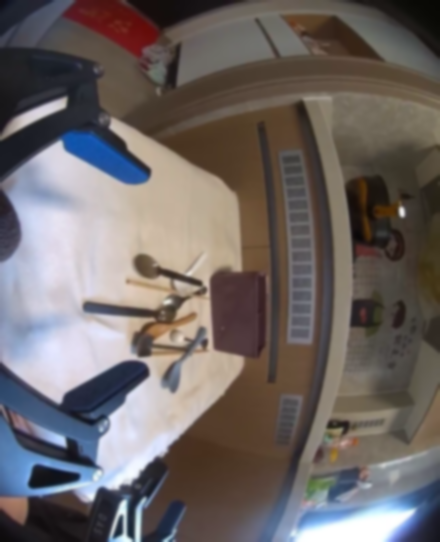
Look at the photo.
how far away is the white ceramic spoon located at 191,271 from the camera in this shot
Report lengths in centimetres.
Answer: Roughly 36.9 cm from the viewpoint.
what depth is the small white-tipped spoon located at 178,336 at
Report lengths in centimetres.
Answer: It's 32.0 cm away.
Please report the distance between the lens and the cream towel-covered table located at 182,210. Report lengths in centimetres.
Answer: Around 35.5 cm.
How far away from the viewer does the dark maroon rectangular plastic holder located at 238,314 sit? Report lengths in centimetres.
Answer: It's about 41.6 cm away.
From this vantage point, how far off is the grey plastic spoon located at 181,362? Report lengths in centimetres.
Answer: The camera is 33.6 cm from the grey plastic spoon located at 181,362.
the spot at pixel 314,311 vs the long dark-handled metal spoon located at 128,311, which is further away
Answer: The spot at pixel 314,311 is more distant.
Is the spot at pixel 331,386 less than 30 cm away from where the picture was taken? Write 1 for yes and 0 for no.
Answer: 0
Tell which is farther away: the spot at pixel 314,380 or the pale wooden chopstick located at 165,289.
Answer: It's the spot at pixel 314,380.
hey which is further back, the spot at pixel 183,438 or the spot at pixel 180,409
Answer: The spot at pixel 183,438.
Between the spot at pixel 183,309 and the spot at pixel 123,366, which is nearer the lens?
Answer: The spot at pixel 123,366 is closer to the camera.
